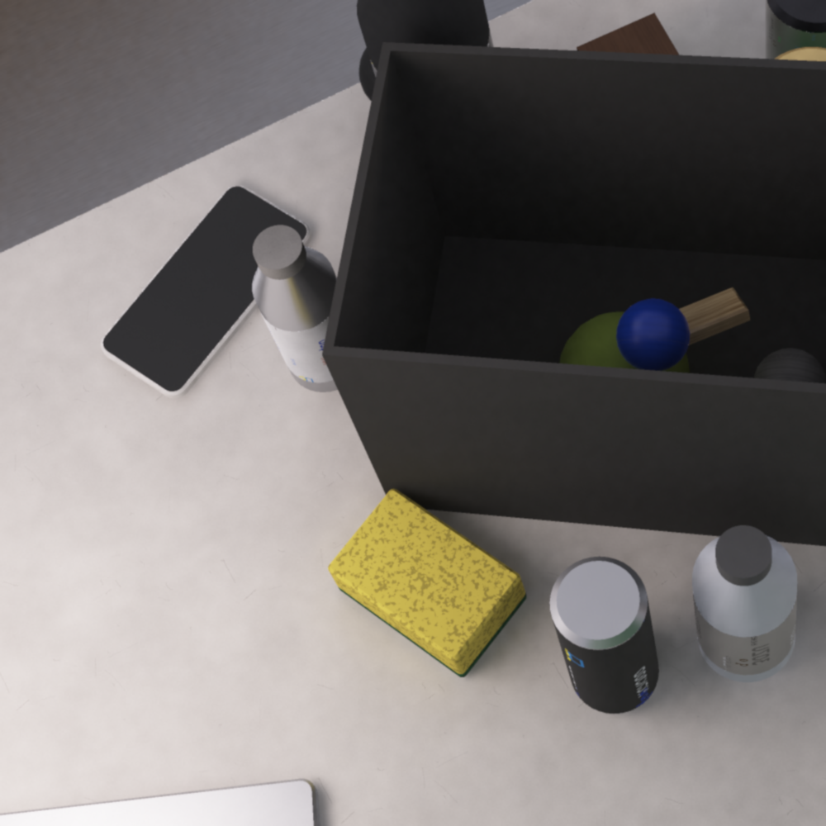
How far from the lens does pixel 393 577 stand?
122.0 cm

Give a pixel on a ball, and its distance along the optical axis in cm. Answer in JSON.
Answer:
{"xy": [652, 334], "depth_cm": 115.8}

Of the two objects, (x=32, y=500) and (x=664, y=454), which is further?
(x=32, y=500)

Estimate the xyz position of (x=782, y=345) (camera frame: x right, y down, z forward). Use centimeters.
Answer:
(23.4, -4.3, 128.0)

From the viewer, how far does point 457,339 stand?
131.9cm

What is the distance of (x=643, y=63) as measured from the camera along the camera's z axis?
3.702 feet

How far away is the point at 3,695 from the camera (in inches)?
49.96

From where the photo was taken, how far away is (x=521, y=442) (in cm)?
115.0

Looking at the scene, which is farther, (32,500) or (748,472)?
(32,500)

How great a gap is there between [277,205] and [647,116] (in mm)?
312

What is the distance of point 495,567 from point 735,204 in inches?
10.70

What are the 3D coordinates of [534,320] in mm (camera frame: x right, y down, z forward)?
(79, -60, 1315)

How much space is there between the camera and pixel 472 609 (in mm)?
1203

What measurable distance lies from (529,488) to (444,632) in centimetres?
10.0

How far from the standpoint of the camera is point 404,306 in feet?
4.09

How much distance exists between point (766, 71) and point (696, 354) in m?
0.23

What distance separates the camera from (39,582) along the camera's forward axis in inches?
51.08
